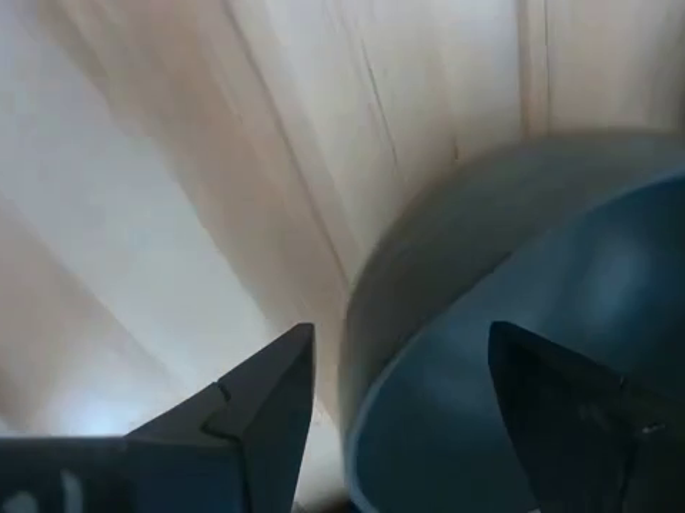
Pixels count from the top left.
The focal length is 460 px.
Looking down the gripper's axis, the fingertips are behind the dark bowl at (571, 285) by 78 millimetres.
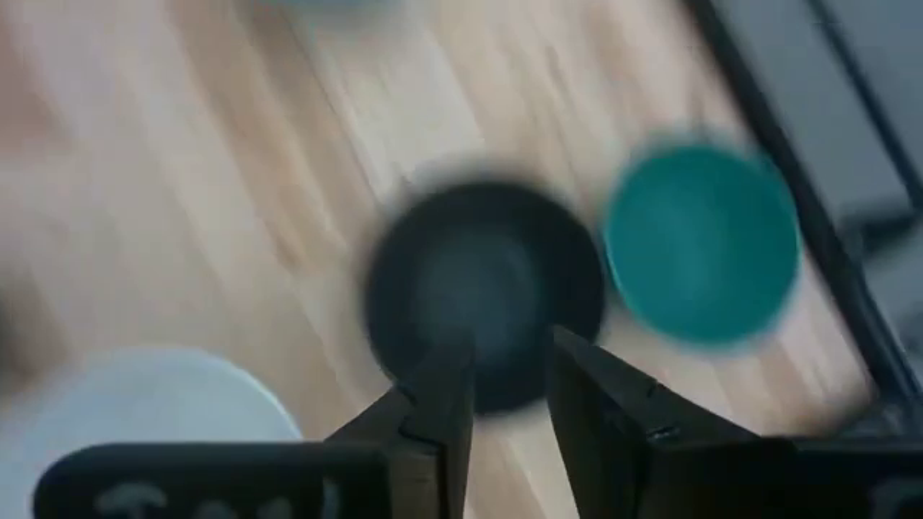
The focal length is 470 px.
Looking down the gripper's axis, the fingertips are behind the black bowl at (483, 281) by 211 millimetres.
